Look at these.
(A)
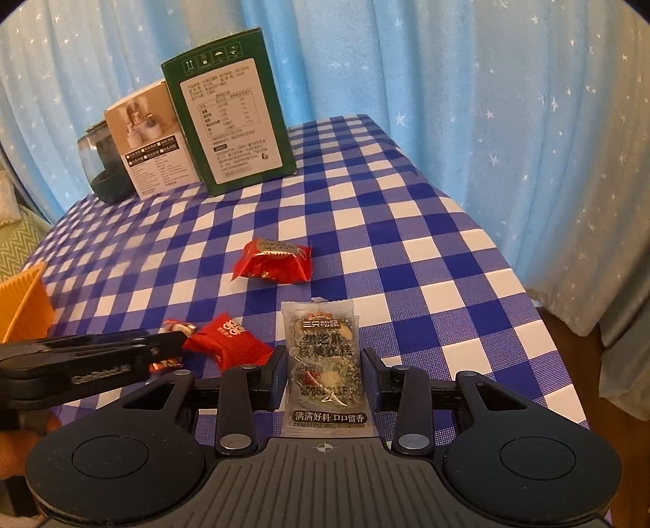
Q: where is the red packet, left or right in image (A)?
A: left
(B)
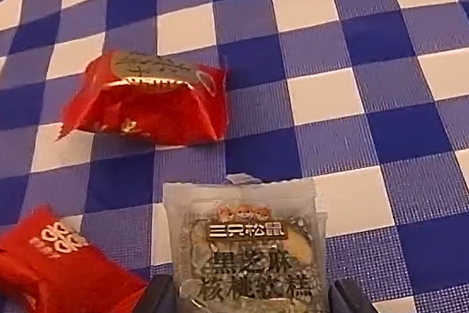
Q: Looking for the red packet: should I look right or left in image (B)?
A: left
